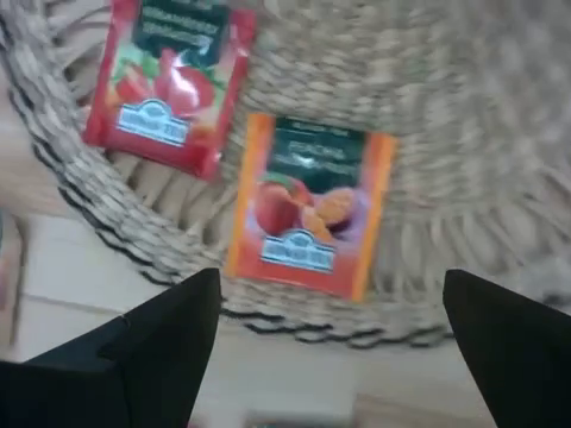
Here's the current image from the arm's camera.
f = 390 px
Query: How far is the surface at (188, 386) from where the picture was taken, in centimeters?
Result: Around 8.6 centimeters.
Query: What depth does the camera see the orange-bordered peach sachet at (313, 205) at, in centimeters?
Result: Close to 17.3 centimeters.
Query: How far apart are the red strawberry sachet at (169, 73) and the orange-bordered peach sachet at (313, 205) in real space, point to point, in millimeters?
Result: Straight line: 86 millimeters.
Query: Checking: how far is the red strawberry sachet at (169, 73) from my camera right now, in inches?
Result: 6.7 inches or so.
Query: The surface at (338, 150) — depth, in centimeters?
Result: It's roughly 17.0 centimeters from the lens.
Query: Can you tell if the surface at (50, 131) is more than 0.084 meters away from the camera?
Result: yes
